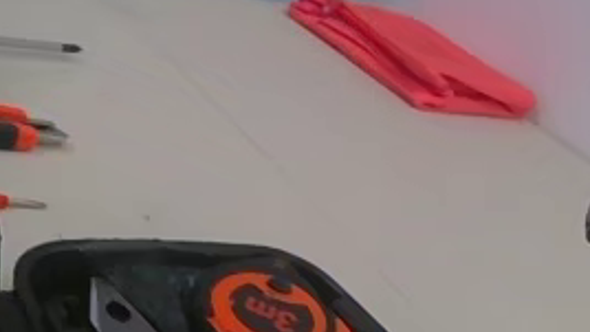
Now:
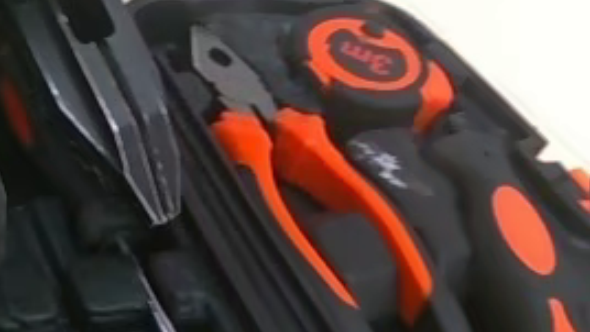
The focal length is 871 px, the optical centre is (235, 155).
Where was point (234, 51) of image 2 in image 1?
[133, 305]
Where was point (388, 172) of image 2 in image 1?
out of view
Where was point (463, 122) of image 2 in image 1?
out of view
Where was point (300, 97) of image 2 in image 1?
out of view
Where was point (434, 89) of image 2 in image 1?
out of view
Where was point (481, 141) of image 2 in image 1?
out of view
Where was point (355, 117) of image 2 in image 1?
out of view
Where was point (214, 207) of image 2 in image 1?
out of view
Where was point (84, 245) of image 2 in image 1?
out of view
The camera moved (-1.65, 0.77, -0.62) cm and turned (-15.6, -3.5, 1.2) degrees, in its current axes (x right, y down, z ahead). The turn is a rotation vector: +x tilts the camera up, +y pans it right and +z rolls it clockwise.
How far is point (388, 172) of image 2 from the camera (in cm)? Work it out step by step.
Same point in image 1: out of view, so can't triangulate
Estimated depth ≈ 29.5 cm
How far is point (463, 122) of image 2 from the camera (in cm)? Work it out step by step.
Same point in image 1: out of view, so can't triangulate
Estimated depth ≈ 33.4 cm
